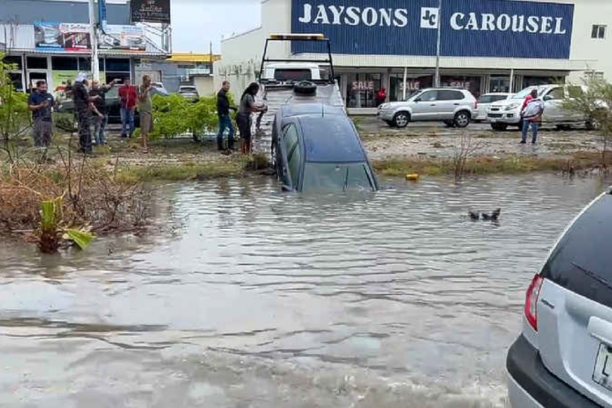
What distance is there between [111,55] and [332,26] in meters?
12.0

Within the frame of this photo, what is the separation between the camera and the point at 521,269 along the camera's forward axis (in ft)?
21.5

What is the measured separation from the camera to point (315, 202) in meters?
9.76

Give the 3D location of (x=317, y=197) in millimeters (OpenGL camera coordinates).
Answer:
(177, 103, -10055)

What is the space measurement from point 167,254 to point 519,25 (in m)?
37.2

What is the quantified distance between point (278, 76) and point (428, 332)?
1390cm

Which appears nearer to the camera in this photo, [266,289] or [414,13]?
[266,289]

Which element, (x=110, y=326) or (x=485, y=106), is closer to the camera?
(x=110, y=326)

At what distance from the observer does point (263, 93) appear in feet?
51.7

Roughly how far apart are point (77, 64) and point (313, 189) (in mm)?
29560

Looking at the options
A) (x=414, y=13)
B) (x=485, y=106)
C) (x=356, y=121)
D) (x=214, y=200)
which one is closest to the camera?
(x=214, y=200)

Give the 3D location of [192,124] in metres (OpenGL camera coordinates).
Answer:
(-2.87, 2.02, -16.58)

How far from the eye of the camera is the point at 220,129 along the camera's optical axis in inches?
623

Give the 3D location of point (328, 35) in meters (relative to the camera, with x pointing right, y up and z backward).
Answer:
(1.22, 9.22, -35.88)

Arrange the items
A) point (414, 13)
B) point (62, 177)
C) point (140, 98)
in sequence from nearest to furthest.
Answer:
point (62, 177), point (140, 98), point (414, 13)

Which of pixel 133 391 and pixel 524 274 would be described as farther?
pixel 524 274

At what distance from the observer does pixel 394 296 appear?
5.62 metres

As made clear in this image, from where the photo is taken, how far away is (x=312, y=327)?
489cm

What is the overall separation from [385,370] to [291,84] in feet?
41.5

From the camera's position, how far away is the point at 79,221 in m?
7.55

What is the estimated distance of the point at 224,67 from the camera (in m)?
50.0

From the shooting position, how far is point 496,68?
39.0 meters

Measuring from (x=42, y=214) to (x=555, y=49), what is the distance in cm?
3915
